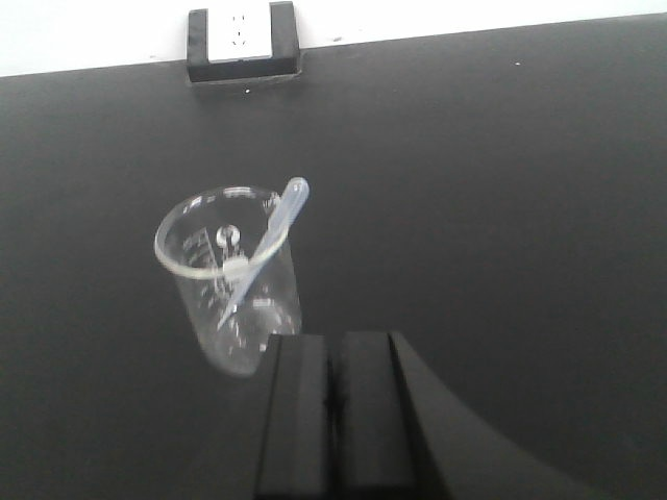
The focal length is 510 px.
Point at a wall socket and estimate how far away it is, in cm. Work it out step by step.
Location: (240, 25)
Opposite edges: (207, 31), (270, 31)
Apparent size = 270 − 207 = 63 px
Real size ≈ 8.3 cm
Depth = focal length × real size ÷ apparent size = 510 × 8.3 ÷ 63 = 67.2 cm
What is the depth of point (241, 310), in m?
0.288
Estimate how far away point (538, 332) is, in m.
0.324
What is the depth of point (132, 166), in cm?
53.3
